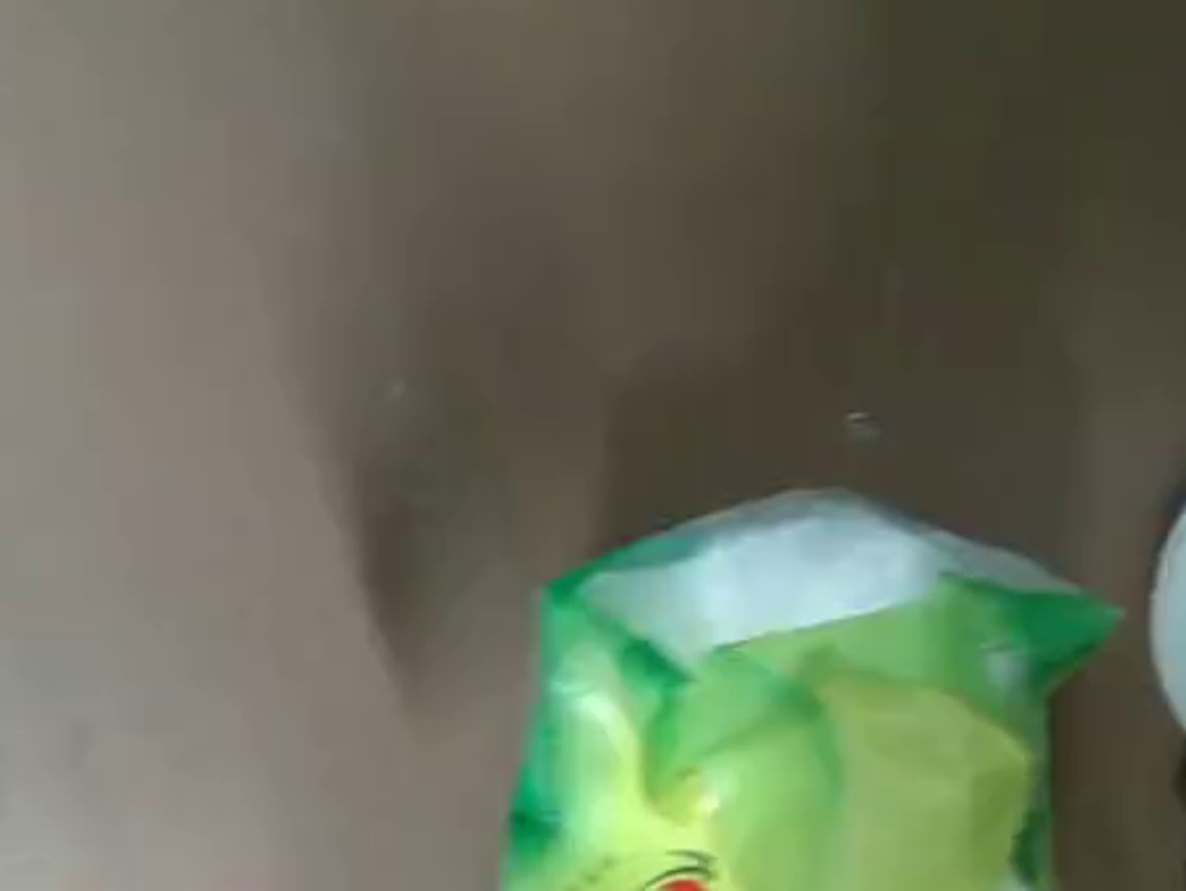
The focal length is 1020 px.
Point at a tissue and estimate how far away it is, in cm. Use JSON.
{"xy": [795, 829], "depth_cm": 14.0}
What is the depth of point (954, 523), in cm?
21.3
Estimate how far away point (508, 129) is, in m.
0.188
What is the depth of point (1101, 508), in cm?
21.6
